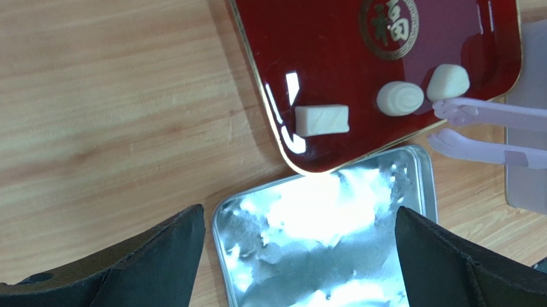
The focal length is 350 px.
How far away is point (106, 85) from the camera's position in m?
0.21

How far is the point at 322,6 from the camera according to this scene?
0.24m

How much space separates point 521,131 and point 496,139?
0.86 inches

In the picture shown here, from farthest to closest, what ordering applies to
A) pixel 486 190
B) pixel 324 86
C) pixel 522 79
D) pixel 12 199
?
pixel 486 190, pixel 522 79, pixel 324 86, pixel 12 199

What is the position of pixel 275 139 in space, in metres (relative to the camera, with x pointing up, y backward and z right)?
(0.009, -0.226, 0.002)

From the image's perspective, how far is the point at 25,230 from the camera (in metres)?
0.20

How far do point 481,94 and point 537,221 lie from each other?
18.1 centimetres

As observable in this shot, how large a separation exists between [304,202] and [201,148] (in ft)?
0.28

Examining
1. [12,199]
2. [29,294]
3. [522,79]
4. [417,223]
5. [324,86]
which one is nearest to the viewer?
[29,294]

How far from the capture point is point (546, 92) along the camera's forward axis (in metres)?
0.28

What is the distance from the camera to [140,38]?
0.21 meters

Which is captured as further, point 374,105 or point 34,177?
point 374,105

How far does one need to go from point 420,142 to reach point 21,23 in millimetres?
280

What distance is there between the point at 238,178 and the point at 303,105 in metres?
0.07

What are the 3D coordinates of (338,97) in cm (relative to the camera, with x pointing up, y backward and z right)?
(4.1, -25.6, 4.8)

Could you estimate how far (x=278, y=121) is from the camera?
24.2 cm

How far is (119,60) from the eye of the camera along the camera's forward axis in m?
0.21

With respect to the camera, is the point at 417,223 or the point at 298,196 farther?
the point at 298,196

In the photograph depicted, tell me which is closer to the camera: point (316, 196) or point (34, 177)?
point (34, 177)

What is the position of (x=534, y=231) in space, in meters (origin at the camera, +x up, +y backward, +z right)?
(-0.086, -0.357, 0.290)

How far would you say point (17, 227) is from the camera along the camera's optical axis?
7.99 inches

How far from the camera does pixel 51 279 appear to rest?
2.90 inches

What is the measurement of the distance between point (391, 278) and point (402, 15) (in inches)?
8.64
